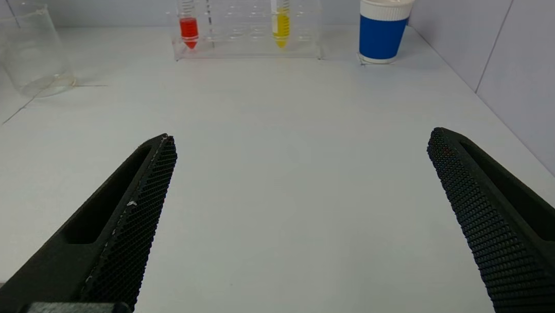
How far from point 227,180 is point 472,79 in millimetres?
365

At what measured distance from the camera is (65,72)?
18.26 inches

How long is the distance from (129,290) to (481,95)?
1.567 ft

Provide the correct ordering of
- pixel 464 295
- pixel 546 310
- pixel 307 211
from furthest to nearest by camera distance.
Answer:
pixel 307 211 > pixel 464 295 > pixel 546 310

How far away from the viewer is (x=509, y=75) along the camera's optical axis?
379 mm

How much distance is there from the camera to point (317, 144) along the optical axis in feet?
1.18

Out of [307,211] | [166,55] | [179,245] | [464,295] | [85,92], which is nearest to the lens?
[464,295]

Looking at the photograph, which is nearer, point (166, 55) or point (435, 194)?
point (435, 194)

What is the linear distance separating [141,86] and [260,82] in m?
0.17

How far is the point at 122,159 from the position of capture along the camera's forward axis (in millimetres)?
344

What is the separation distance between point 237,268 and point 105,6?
25.45 inches

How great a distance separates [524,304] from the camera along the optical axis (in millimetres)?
75

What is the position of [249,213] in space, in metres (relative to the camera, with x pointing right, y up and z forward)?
(-0.024, -0.048, 0.284)

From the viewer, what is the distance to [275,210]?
28.7 cm

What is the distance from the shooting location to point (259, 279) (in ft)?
0.77

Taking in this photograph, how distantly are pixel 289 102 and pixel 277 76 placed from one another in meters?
0.08

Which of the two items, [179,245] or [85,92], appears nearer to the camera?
[179,245]

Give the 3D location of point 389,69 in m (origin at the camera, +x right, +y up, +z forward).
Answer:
(0.170, 0.130, 0.504)

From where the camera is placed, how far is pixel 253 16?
0.67m

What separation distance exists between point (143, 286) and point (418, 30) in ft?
2.08

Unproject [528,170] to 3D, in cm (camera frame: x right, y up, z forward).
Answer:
(24.5, -1.4, 32.5)

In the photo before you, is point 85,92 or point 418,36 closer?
point 85,92

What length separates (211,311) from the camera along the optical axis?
218 millimetres
